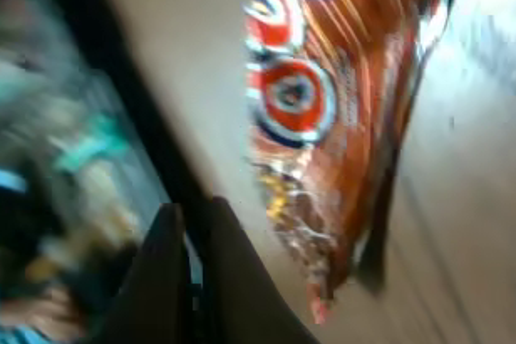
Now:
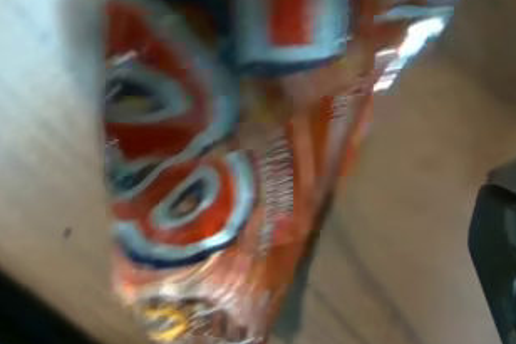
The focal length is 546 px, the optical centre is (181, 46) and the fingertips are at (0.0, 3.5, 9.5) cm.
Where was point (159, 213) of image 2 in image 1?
[274, 94]
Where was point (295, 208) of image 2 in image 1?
[362, 137]
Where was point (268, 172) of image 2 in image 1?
[345, 98]
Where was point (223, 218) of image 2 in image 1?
[315, 121]
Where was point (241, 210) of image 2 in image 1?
[326, 119]
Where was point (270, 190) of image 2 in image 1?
[346, 112]
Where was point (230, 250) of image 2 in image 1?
[318, 149]
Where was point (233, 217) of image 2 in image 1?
[321, 123]
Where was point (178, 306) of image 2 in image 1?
[280, 179]
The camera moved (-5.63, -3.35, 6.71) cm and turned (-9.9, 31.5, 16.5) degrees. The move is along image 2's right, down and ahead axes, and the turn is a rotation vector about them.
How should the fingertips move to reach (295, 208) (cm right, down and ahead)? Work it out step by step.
Same point in image 1: (362, 137)
Lens distortion: small
With the camera's turn undone = (362, 137) rotated by (9.9, -31.5, -16.5) degrees = (61, 30)
Parallax in x = 61 − 295 = -234 px
Pixels from centre = 61 − 181 = -120 px
Depth = (focal length × move right − pixels from centre × move ahead) / parallax = (546 × (-5.63) − (-120) × 6.71) / (-234) = (-3073.98 − (-805.2)) / (-234) = -2268.78 / (-234) = 9.7 cm
Right of the camera = (x − centre x) × depth / focal length = (295 − 181) × 9.7 / 546 = 2.0 cm
Down from the camera = (y − centre y) × depth / focal length = (208 − 46) × 9.7 / 546 = 2.9 cm
Offset = (right, down, depth) − fingertips = (2.0, 2.9, 9.7) − (0.0, 3.5, 9.5) = (2.0, -0.6, 0.2) cm
Would closing now pinch that exact spot? maybe
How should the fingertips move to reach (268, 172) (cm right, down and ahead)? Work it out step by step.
Same point in image 1: (345, 98)
Lens distortion: small
With the camera's turn undone = (345, 98) rotated by (9.9, -31.5, -16.5) degrees = (34, -2)
Parallax in x = 34 − 268 = -234 px
Pixels from centre = 34 − 181 = -147 px
Depth = (focal length × move right − pixels from centre × move ahead) / parallax = (546 × (-5.63) − (-147) × 6.71) / (-234) = (-3073.98 − (-986.37)) / (-234) = -2087.61 / (-234) = 8.9 cm
Right of the camera = (x − centre x) × depth / focal length = (268 − 181) × 8.9 / 546 = 1.4 cm
Down from the camera = (y − centre y) × depth / focal length = (172 − 46) × 8.9 / 546 = 2.1 cm
Offset = (right, down, depth) − fingertips = (1.4, 2.1, 8.9) − (0.0, 3.5, 9.5) = (1.4, -1.4, -0.6) cm
Would closing now pinch that exact spot? maybe
